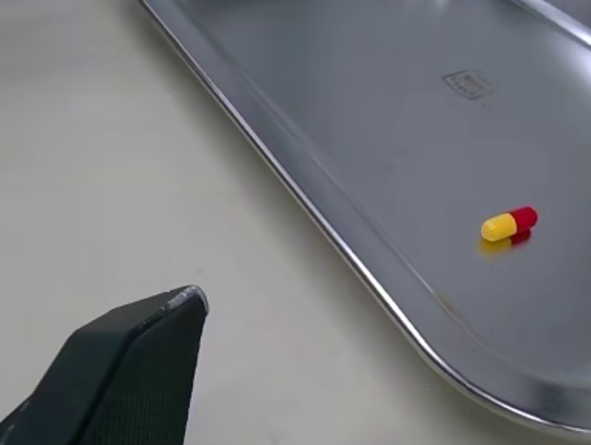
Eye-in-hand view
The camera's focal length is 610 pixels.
Query: i need the depth for the surface at (443, 127)
Report lengths in inches.
Result: approximately 9.1 inches
Query: Going by depth from the camera, is the surface at (562, 91) the nearer one relative to the surface at (230, 184)? Return a boolean.
Result: false
Query: Find the depth of the surface at (51, 377). Report lengths in inches.
Result: approximately 2.8 inches
